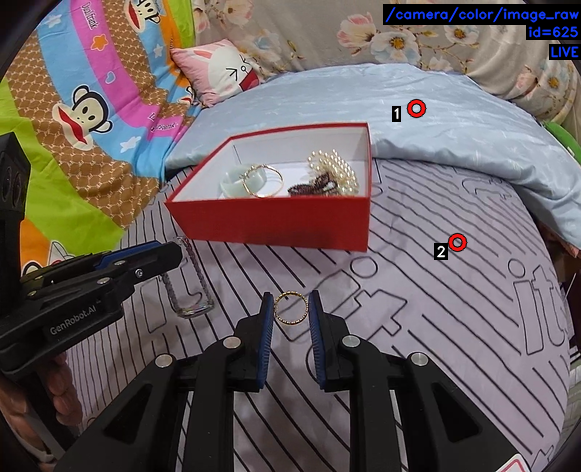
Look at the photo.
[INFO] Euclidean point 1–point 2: 37 cm
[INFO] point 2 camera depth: 19 cm
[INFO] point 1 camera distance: 38 cm
